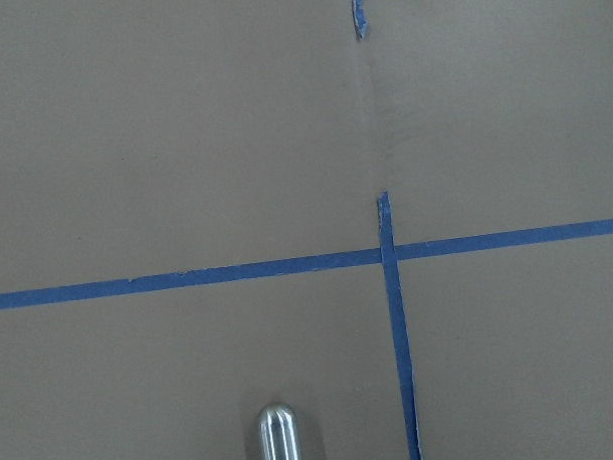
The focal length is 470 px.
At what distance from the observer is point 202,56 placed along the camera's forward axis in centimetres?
31.4

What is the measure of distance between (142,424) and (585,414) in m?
0.283

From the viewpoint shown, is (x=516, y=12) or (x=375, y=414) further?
(x=516, y=12)

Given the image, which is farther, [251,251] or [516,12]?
[516,12]

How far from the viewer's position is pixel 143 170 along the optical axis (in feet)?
0.999

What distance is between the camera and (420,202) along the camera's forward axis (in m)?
0.309

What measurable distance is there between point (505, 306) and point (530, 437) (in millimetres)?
84

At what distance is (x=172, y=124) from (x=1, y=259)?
0.138 m

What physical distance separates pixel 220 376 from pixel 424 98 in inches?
8.90

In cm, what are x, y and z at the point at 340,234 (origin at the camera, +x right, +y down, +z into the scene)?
(2.2, 0.3, 30.5)

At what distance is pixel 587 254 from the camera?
12.22 inches

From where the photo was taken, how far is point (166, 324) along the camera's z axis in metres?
0.295

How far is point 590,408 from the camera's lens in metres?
0.300

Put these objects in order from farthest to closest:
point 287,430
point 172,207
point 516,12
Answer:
1. point 516,12
2. point 172,207
3. point 287,430

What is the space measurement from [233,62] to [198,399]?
0.220 m

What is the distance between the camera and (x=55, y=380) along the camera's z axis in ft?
0.950

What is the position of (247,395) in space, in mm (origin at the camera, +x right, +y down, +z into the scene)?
(-37, 104, 293)

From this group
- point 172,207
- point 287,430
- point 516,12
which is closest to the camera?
point 287,430

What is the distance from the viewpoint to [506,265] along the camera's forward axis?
30.7 centimetres

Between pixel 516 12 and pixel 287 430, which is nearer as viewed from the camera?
pixel 287 430

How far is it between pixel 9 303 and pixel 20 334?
0.069ft

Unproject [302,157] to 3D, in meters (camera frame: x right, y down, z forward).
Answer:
(-0.002, -0.048, 0.309)

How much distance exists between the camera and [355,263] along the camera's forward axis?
0.997 feet
